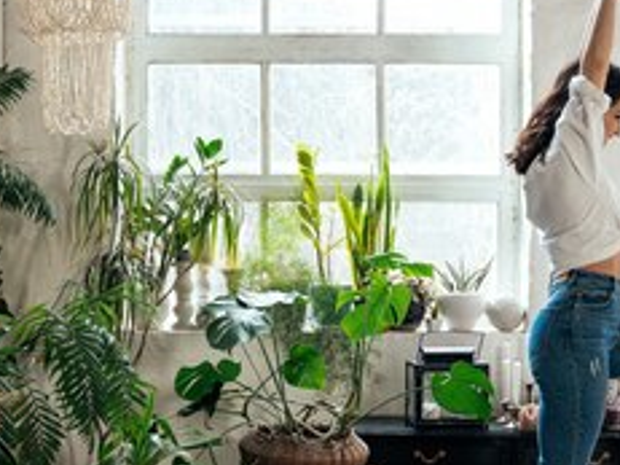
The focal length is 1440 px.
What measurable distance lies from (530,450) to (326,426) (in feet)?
2.29

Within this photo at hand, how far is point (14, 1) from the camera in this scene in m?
5.35

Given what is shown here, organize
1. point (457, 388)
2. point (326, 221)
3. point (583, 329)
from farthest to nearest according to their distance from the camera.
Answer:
point (326, 221) > point (457, 388) > point (583, 329)

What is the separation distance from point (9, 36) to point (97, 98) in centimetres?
123

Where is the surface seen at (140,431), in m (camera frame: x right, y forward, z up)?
(-0.52, 4.37, -0.61)

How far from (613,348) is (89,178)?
2.11 metres

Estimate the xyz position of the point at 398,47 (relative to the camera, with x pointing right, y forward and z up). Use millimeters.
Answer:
(343, 5657, 716)

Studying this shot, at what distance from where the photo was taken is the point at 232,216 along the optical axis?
536cm

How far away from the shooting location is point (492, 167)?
567 cm

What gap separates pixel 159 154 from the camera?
568 cm

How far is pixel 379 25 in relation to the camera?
18.6 ft

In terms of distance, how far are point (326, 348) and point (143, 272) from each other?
74cm

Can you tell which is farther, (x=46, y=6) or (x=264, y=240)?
(x=264, y=240)

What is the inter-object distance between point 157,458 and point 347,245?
123 cm

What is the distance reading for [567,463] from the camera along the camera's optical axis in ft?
12.8

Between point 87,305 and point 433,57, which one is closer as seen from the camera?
point 87,305

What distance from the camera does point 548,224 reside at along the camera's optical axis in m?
3.88

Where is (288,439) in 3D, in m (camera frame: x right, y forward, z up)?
(-0.07, 4.64, -0.67)

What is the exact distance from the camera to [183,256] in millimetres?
5280

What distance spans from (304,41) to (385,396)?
1410 millimetres

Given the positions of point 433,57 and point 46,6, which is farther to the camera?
point 433,57

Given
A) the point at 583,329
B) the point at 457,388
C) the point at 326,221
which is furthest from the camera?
the point at 326,221

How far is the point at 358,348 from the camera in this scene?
4.92 m
